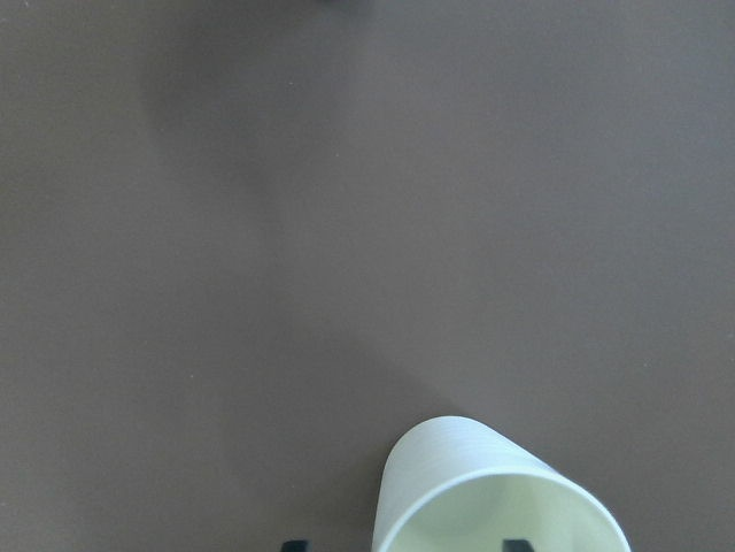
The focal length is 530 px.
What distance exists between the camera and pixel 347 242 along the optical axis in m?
0.225

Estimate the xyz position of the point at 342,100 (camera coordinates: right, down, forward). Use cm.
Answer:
(-1.1, -7.4, 22.3)

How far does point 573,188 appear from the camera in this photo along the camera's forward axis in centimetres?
22.8

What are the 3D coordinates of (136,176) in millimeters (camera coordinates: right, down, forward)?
(-96, -42, 221)

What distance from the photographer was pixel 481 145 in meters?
0.226

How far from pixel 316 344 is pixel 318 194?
0.207ft

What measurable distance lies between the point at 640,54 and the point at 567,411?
0.156 metres

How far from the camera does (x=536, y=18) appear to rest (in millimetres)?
225

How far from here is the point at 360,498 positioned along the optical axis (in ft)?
0.753

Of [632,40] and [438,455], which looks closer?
[438,455]

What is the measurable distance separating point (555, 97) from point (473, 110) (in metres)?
0.035

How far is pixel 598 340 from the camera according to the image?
9.10 inches

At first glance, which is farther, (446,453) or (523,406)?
(523,406)

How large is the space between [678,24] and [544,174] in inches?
3.40

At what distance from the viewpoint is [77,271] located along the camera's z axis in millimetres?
221

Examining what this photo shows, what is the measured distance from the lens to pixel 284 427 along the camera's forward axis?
0.227 metres

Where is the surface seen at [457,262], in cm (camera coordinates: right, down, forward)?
(3.8, -0.7, 22.7)

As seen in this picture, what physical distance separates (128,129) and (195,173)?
0.107 ft

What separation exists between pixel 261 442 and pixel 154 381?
0.169 feet

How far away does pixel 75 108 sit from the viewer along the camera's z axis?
0.718ft

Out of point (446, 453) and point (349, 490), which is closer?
point (446, 453)
